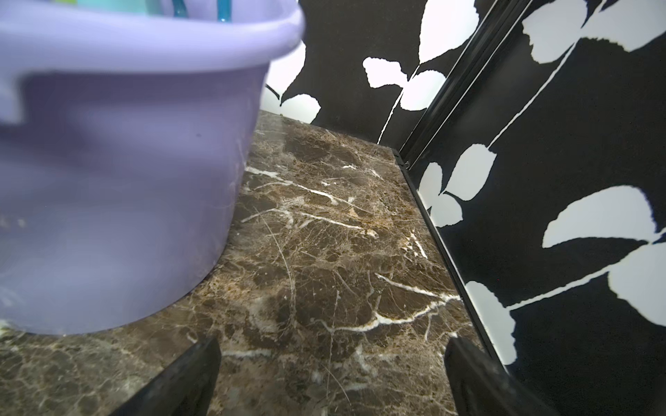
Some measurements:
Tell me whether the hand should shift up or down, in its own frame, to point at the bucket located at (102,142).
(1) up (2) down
1
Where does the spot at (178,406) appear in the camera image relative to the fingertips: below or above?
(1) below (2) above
1
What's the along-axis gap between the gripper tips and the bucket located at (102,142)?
0.005 m
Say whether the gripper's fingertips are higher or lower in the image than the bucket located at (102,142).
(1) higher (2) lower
2
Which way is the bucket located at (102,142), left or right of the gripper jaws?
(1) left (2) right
1
